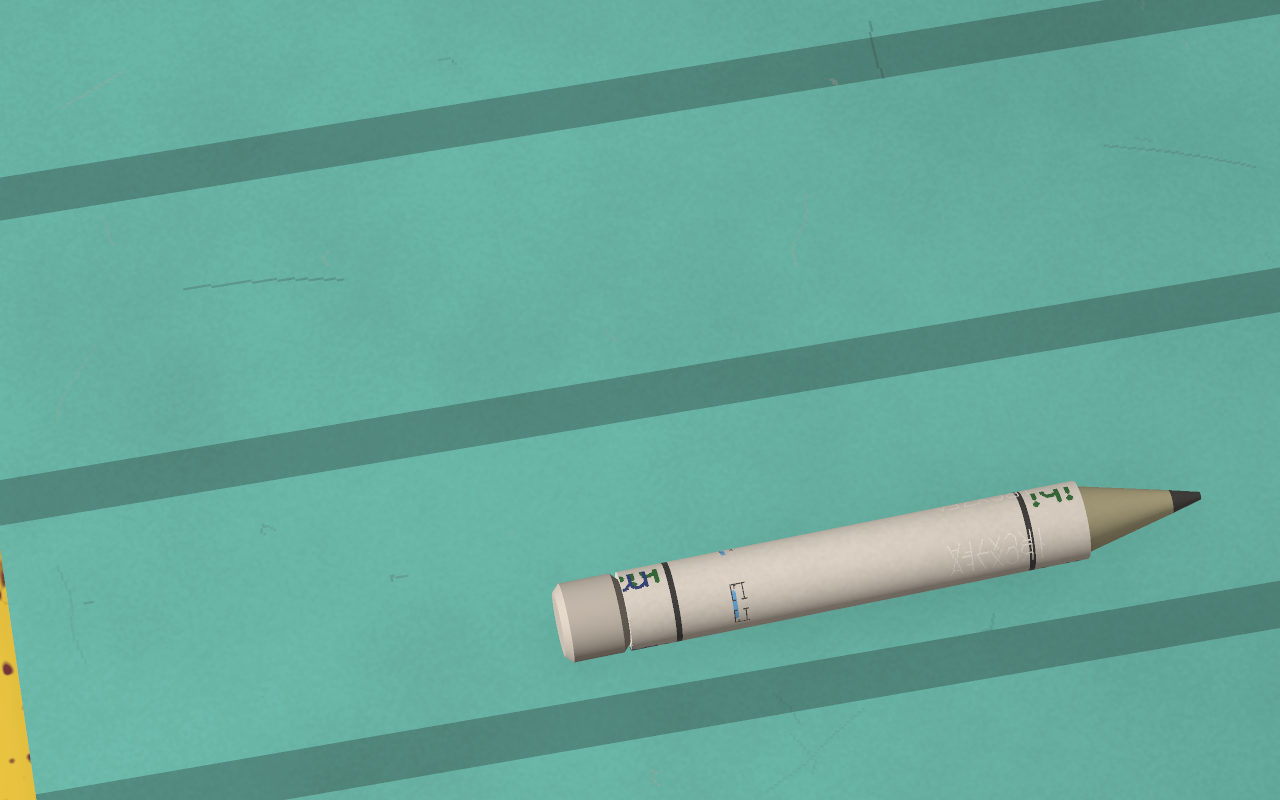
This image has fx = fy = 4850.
Depth estimate for the pen at 849,566, please.
roughly 65.6cm
How far from the camera would you say the spot at 477,88 is?
roughly 69.8cm
Depth estimate for the spot at 203,24, please.
roughly 70.1cm
How much distance separates the camera from the spot at 188,506?
roughly 67.0cm
